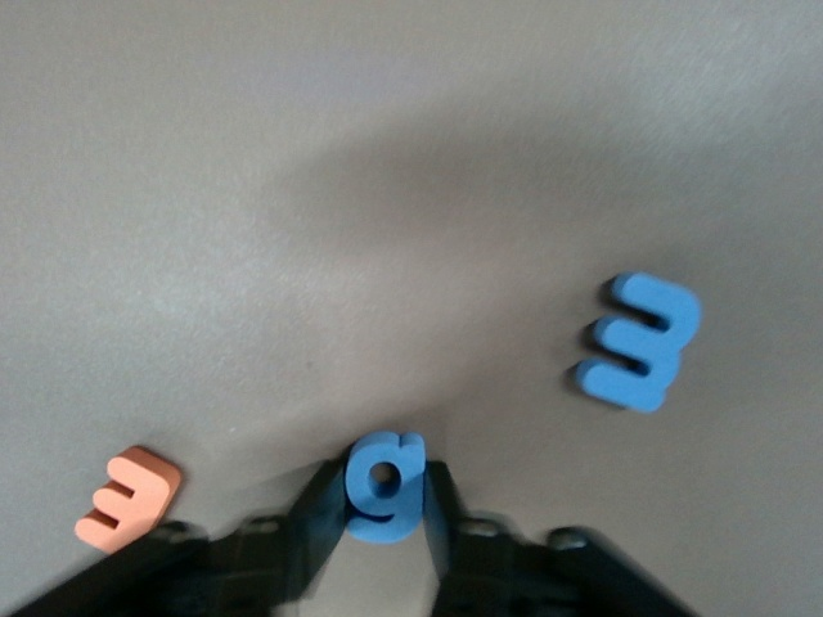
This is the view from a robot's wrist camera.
**Question:** What's the end-to-end length of the orange letter? Tell me briefly.
**Answer:** It comes to about 0.035 m.

**Question:** What's the minimum gripper opening that fits around the orange letter? Tell me briefly.
**Answer:** Best guess: 0.021 m.

